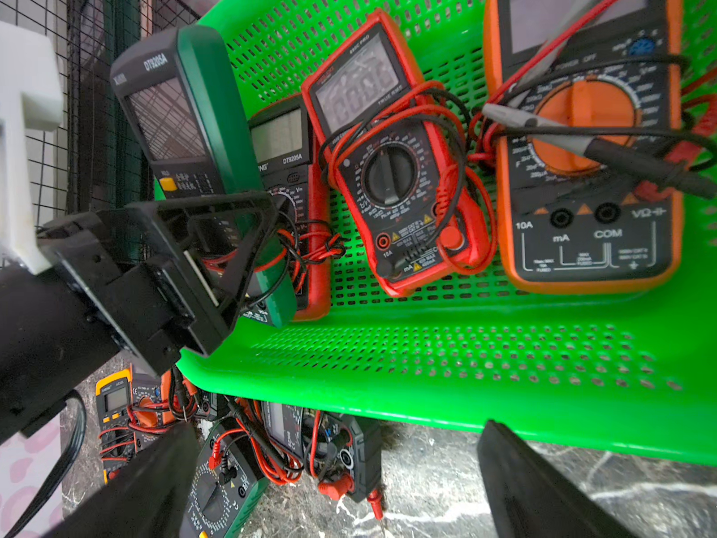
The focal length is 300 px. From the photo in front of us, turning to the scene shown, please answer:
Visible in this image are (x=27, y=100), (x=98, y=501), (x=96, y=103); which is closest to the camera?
(x=98, y=501)

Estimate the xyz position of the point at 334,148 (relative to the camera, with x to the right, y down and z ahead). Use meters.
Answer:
(-0.017, -0.075, 0.201)

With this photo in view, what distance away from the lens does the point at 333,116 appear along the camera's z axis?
0.222 m

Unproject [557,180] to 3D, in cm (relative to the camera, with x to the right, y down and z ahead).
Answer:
(10.5, -4.4, 16.9)

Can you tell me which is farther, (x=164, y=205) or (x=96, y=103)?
(x=96, y=103)

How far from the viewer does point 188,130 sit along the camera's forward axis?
0.561 feet

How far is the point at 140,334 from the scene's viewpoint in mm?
124

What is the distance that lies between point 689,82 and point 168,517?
0.269 metres

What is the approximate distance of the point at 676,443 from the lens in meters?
0.106

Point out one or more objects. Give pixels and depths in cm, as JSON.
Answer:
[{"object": "red multimeter", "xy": [393, 153], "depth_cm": 19.9}, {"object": "bright green basket", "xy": [468, 386], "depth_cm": 13.9}]

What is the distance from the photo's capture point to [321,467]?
0.771ft

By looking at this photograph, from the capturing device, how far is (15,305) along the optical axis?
101mm

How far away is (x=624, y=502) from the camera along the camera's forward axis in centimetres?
18.9

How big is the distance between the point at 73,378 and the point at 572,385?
0.207m

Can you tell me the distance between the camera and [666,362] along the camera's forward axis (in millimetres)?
132

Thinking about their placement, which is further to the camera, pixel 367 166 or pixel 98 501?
pixel 367 166

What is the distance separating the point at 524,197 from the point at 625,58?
70 mm

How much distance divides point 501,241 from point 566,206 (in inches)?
1.37
